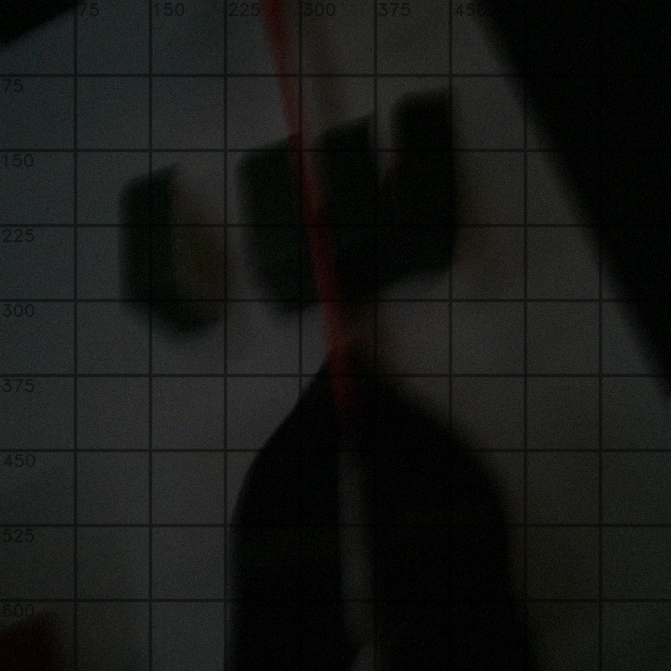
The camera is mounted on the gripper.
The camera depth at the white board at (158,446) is 16.1cm.
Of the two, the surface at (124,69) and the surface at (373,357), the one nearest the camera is the surface at (373,357).
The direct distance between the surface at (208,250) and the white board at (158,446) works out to 6.2cm.
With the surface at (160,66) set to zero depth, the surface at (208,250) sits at -2.4cm.
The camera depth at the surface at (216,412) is 15.9cm.
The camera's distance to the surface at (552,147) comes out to 15.9cm.
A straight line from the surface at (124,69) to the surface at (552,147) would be 19.1cm long.
